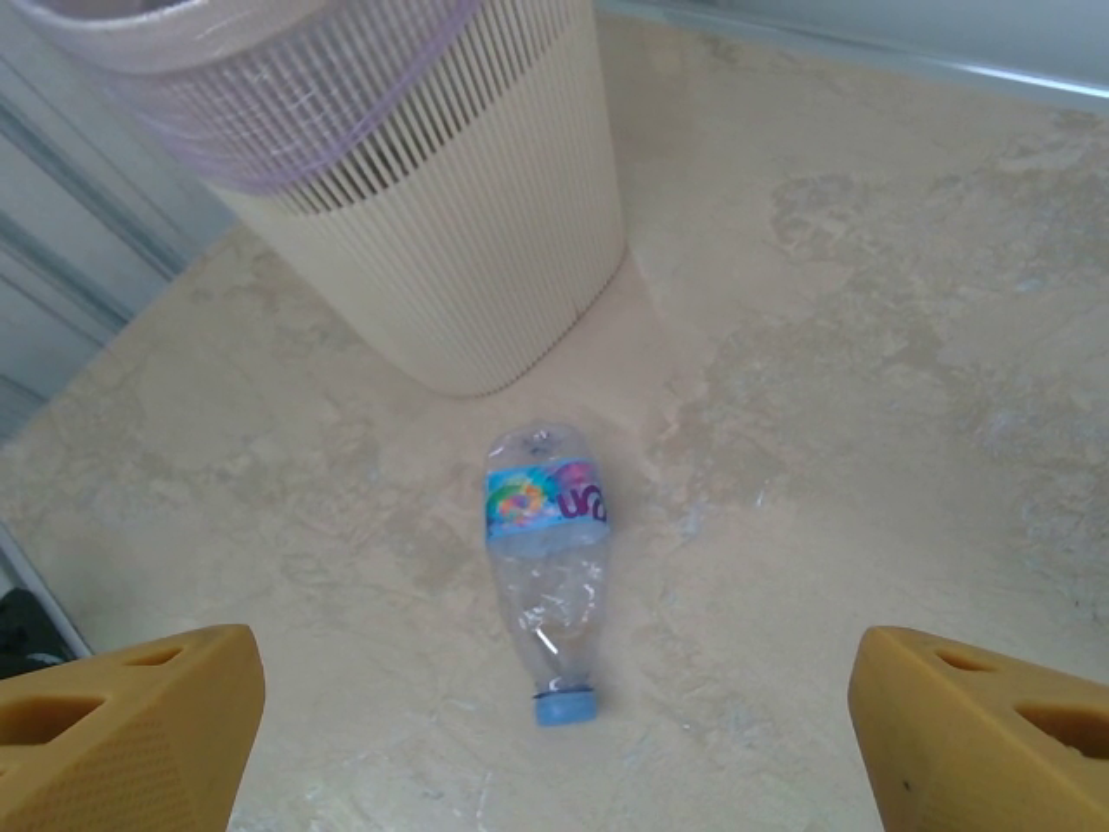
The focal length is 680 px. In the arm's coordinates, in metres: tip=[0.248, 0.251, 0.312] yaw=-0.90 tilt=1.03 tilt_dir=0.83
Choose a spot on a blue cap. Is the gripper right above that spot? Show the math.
Blue cap: at (560, 706)
Where the gripper would land: (701, 776)
Gap right in the picture: about -0.065 m
Gap up in the picture: about 0.030 m
Picture right, in the arm's axes = (cos(yaw), sin(yaw)) = (cos(-0.90), sin(-0.90)) = (0.622, -0.783)
Picture up, in the arm's axes = (-sin(yaw), cos(yaw)) = (0.783, 0.622)
Move = gap right * picture right + gap up * picture up = -0.065 * (0.622, -0.783) + 0.030 * (0.783, 0.622) = (-0.017, 0.070) m
New position = tip + move = (0.248, 0.251) + (-0.017, 0.070) = (0.231, 0.321) m
Distance to move = sqrt((-0.017)^2 + 0.070^2) = 0.072 m
Lined up (within 0.02 m)? 0.072 >= 0.02, so no
